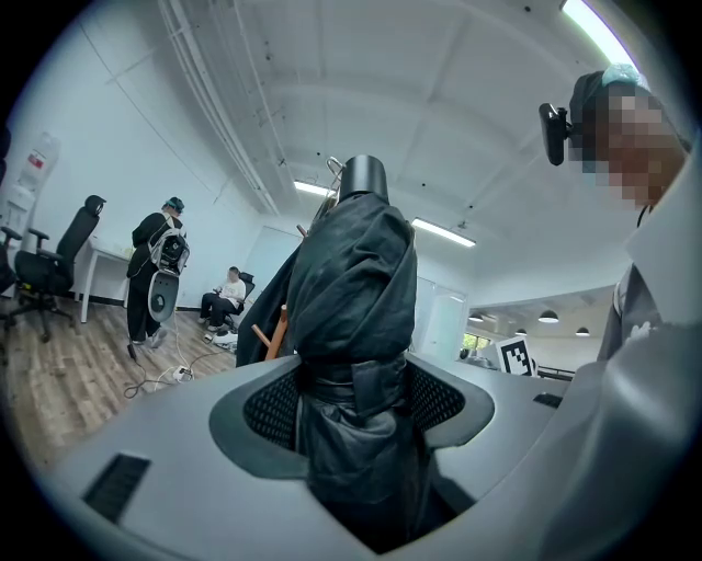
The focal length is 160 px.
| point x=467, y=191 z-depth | 2.55 metres. |
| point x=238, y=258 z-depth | 3.50 metres. |
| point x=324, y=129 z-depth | 2.35 metres. |
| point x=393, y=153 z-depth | 2.48 metres. |
